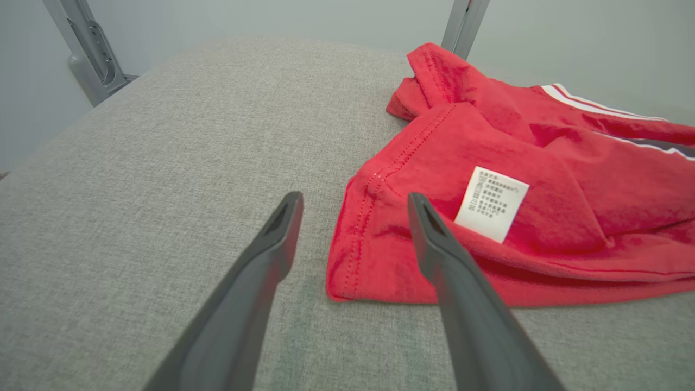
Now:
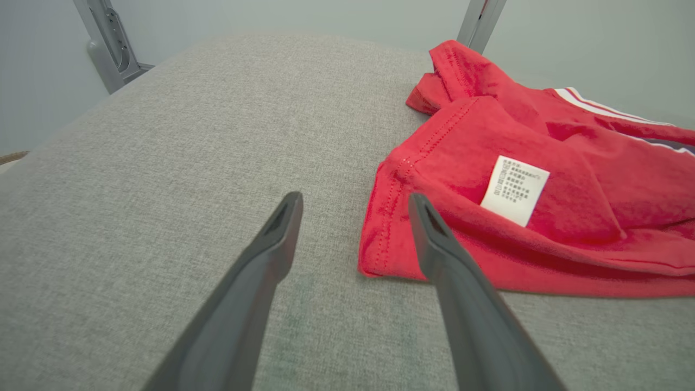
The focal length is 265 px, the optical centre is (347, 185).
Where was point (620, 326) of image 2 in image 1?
[611, 341]
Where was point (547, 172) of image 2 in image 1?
[526, 185]
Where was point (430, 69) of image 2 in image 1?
[410, 73]
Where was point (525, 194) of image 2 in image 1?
[503, 208]
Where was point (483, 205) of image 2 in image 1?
[457, 221]
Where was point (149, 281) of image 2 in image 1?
[113, 318]
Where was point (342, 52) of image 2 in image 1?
[322, 58]
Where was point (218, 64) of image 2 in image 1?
[193, 77]
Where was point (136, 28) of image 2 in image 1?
[120, 39]
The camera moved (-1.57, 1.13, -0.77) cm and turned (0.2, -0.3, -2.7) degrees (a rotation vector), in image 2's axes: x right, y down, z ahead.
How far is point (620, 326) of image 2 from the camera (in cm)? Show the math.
In image 1: (611, 341)
Lens distortion: too large to triangulate
Estimated depth ≈ 13.8 cm
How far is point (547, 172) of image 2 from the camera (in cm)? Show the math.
In image 1: (526, 185)
Lens distortion: small
Without the rotation = (526, 185) rotated by (-0.2, 0.3, 2.7) degrees = (528, 194)
Shift in y = 194 - 172 = 22 px
Pixels from centre = 194 - 185 = 9 px
Depth = (focal length * move down - pixels from centre * move ahead) / shift = (265 * 1.13 - 9 * (-0.77)) / 22 = (299.45 - (-6.93)) / 22 = 306.38 / 22 = 13.9 cm
